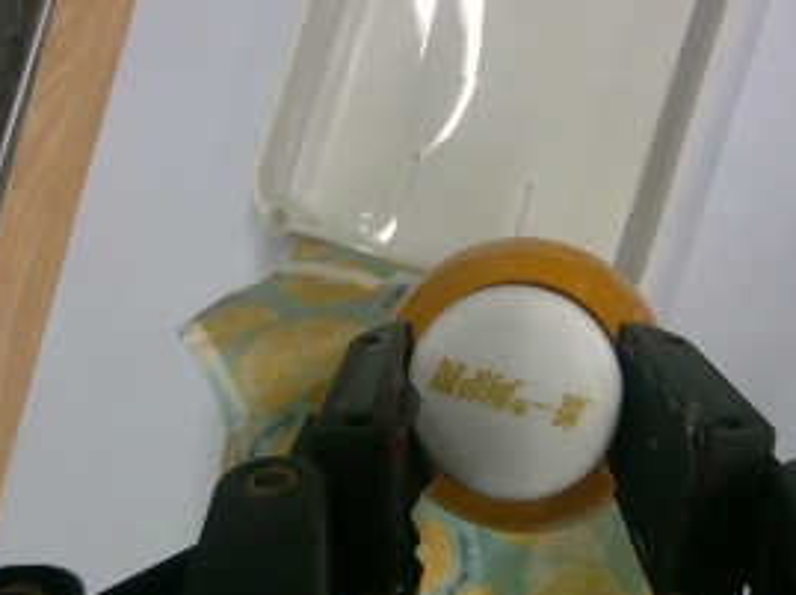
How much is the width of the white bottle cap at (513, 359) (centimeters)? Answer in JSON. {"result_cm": 3}
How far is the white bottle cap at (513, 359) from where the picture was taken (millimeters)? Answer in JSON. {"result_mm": 93}
